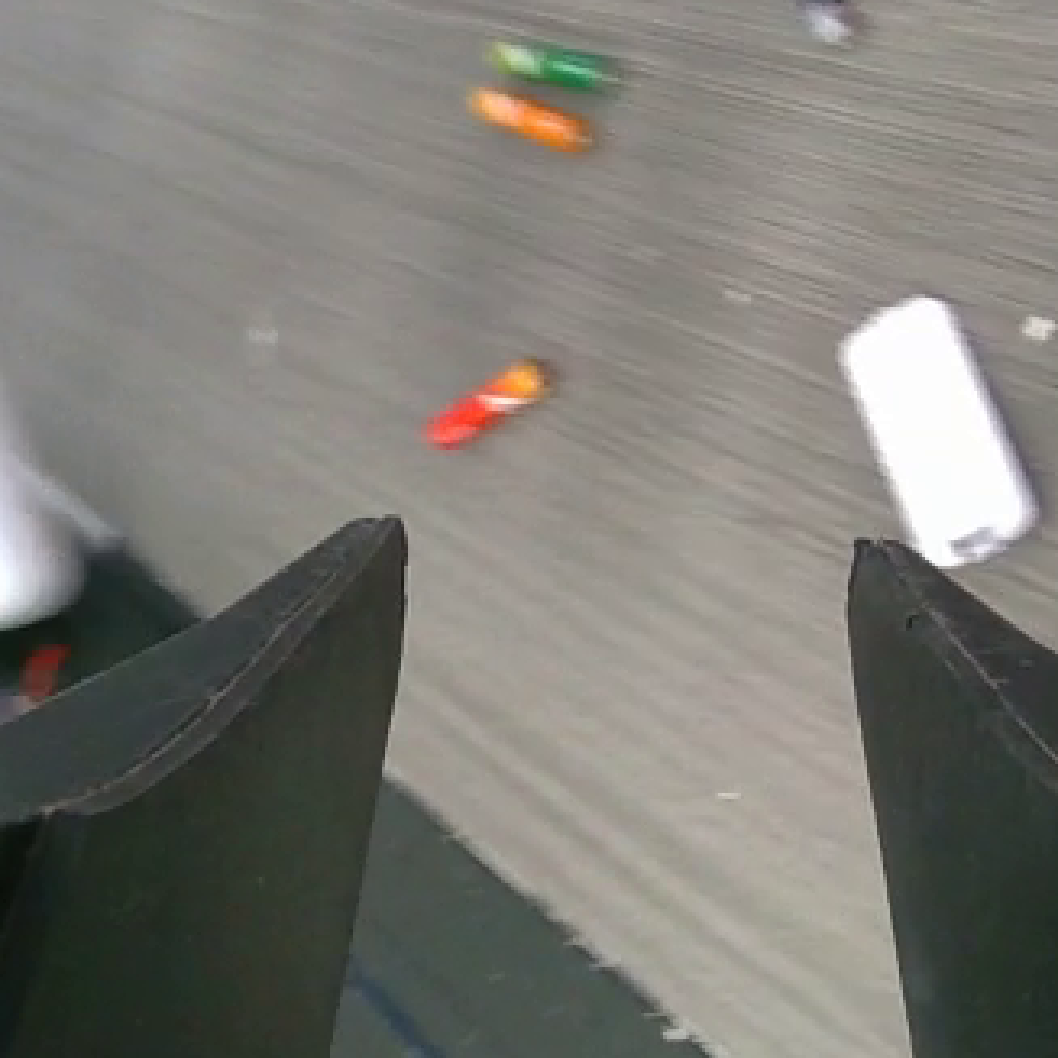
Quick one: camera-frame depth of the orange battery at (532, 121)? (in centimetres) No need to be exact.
Around 36 centimetres.
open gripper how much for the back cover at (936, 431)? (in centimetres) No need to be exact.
Around 3 centimetres.
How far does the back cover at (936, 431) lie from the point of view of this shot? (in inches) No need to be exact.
Around 11 inches.
